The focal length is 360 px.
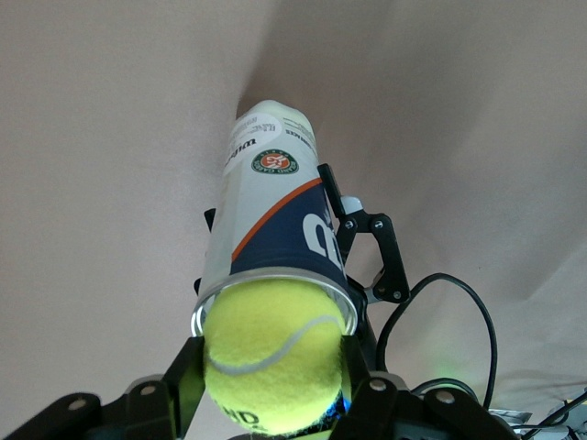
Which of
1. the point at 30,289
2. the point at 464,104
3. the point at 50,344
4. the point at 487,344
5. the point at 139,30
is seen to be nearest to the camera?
the point at 139,30

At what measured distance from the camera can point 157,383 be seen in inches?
4.52

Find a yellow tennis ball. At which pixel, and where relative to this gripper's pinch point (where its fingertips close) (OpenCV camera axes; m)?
(276, 357), offset (0.004, -0.009, -0.033)

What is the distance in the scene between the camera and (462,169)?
36.9cm

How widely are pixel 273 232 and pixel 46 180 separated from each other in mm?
287

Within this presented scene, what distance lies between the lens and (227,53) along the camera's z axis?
282mm

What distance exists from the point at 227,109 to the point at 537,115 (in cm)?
29.3

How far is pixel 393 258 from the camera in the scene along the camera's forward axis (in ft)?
0.784

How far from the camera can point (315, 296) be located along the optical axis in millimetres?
148

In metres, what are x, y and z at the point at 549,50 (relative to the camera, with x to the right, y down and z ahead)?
(0.216, -0.145, 0.300)

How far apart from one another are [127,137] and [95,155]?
0.118ft

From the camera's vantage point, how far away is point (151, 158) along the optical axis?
13.04 inches

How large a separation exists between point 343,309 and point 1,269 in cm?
42.3

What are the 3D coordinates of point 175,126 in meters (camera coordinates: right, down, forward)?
(-0.107, -0.084, 0.315)

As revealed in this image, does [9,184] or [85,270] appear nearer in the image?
[9,184]

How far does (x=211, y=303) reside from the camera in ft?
0.524

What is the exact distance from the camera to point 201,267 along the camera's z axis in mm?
420

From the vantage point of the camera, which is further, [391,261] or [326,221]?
[391,261]
